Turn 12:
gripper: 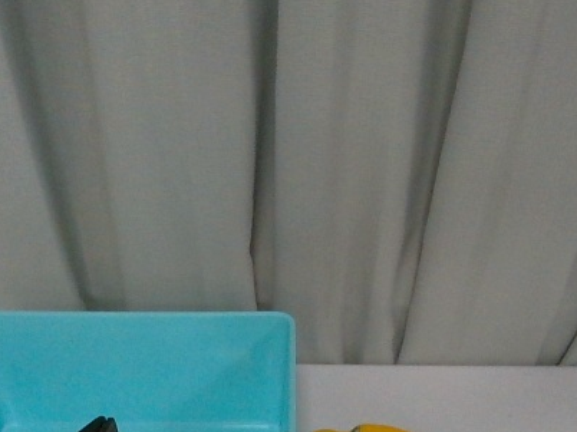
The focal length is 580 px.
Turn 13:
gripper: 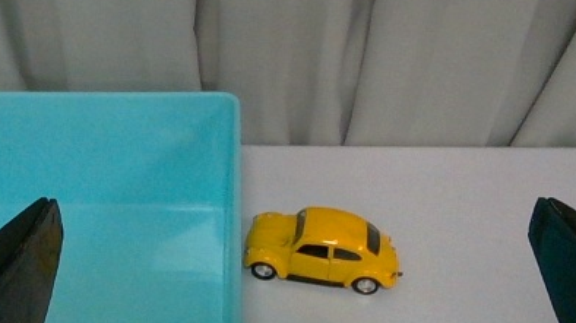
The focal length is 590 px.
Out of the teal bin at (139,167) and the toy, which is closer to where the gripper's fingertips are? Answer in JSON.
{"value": "toy"}
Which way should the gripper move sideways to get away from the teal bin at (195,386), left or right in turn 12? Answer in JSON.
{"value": "right"}
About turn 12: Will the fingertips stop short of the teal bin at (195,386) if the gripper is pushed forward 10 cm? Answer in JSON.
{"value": true}
